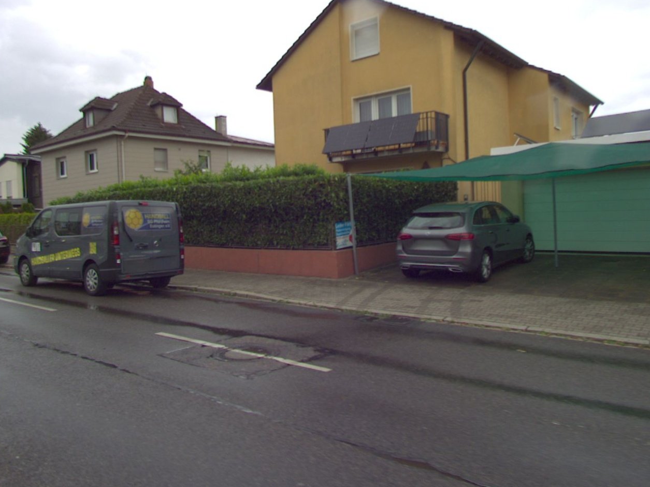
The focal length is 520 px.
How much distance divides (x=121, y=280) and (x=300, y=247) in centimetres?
425

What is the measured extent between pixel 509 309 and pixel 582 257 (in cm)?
648

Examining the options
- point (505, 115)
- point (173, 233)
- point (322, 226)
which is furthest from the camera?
point (505, 115)

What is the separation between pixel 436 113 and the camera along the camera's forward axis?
17370 mm

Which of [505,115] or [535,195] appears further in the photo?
[505,115]

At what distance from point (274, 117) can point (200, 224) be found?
8.27 m

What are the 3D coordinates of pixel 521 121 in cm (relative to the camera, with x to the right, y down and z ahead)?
(763, -465, 2065)

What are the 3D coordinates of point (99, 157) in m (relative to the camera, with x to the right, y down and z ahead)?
(-12.98, -4.77, 28.60)

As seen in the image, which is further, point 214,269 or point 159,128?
point 159,128

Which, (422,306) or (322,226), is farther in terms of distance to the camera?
(322,226)

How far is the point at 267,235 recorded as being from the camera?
13130 millimetres

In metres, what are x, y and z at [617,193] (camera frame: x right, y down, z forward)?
(7.18, -1.22, 13.29)

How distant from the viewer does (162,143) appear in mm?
29793

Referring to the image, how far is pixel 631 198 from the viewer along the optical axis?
1312 cm

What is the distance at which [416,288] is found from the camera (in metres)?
10.5

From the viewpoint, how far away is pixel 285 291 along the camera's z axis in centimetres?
1075

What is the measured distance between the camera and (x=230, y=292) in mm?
10899

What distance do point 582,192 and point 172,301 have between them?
10548mm

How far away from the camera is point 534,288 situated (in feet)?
32.2

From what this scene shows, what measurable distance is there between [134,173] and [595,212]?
23108 millimetres

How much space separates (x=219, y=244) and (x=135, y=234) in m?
3.83

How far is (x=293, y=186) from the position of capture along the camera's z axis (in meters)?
12.0

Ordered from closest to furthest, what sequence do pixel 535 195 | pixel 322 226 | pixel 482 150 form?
pixel 322 226 < pixel 535 195 < pixel 482 150
